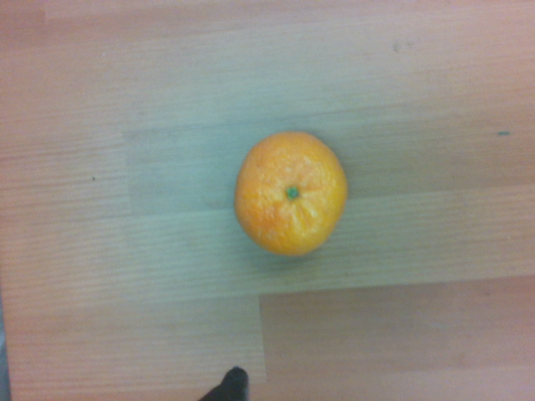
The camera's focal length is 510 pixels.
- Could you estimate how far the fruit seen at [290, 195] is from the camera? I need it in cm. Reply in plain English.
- Seen from the camera, the fruit seen at [290, 195] lies at a depth of 22.1 centimetres.
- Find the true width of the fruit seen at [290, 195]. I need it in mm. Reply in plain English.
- The true width of the fruit seen at [290, 195] is 51 millimetres.
